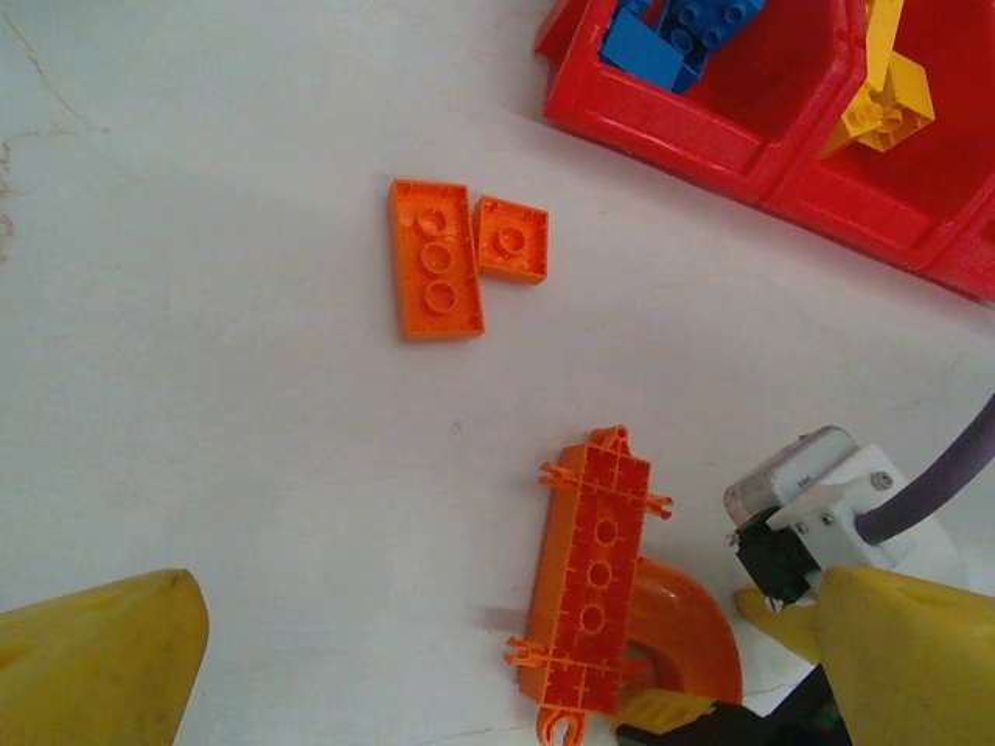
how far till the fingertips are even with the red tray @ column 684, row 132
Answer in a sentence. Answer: Along the gripper's pointing direction, the red tray @ column 684, row 132 lies ahead of the fingertips by 0.227 m.
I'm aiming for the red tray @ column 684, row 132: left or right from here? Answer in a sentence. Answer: The lateral correction needed for the red tray @ column 684, row 132 is to the right.
